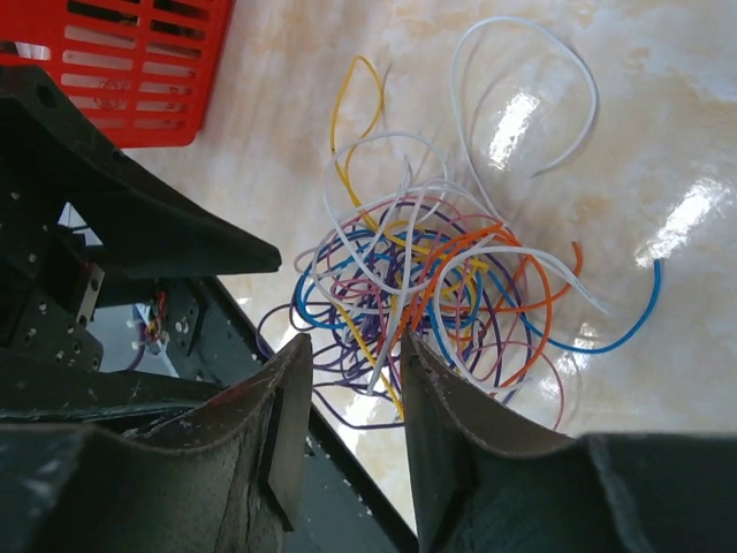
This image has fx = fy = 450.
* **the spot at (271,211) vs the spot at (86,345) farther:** The spot at (271,211).
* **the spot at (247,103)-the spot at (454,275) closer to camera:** The spot at (454,275).
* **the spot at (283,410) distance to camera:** 9.3 cm.
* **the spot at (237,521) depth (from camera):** 6.1 cm.
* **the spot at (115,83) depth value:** 31.3 cm.
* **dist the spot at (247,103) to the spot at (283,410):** 30.6 cm.
